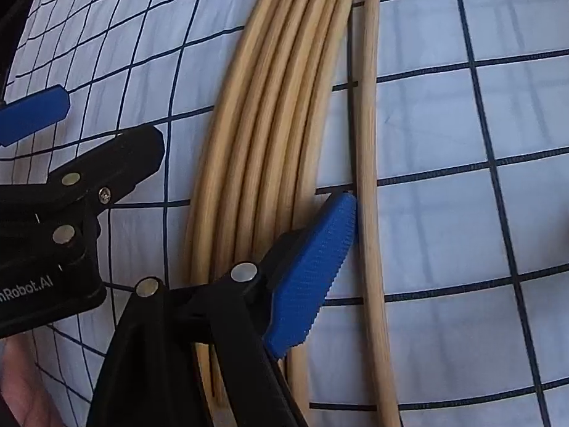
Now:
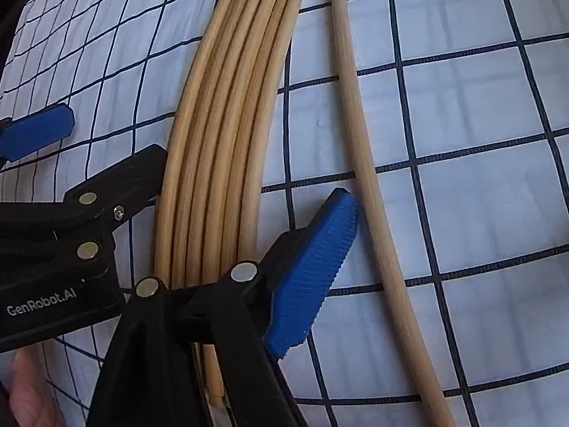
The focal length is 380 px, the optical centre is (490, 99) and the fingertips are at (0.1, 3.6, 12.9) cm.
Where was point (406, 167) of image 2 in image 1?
[483, 168]
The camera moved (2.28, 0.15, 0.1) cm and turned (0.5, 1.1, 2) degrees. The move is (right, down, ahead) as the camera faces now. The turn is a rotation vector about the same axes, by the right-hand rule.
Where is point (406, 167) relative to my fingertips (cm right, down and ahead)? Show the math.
Same point in image 1: (483, 168)
Lens distortion: small
With the camera's turn undone = (483, 168) rotated by (-0.5, -1.1, -2) degrees = (478, 172)
Shift in x = 478 - 406 = 72 px
Pixels from centre = 478 - 490 = -12 px
Depth = (focal length * move right - pixels from centre * move ahead) / shift = (380 * 2.28 - (-12) * 0.1) / 72 = (866.4 - (-1.2)) / 72 = 867.6 / 72 = 12.1 cm
Right of the camera = (x - centre x) * depth / focal length = (406 - 490) * 12.1 / 380 = -2.7 cm
Down from the camera = (y - centre y) * depth / focal length = (167 - 99) * 12.1 / 380 = 2.2 cm
From the fingertips = (right, down, depth) - fingertips = (-2.7, 2.2, 12.1) - (0.1, 3.6, 12.9) = (-2.8, -1.4, -0.8) cm
Would the fingertips close on that exact spot? maybe
